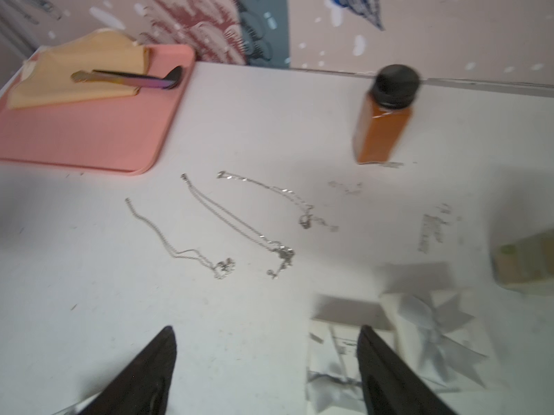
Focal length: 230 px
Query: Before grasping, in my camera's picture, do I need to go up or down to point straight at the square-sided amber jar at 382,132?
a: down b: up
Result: b
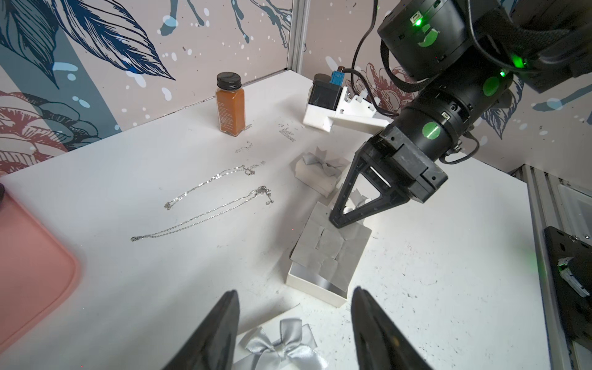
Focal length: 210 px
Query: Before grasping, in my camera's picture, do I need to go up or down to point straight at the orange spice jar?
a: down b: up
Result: b
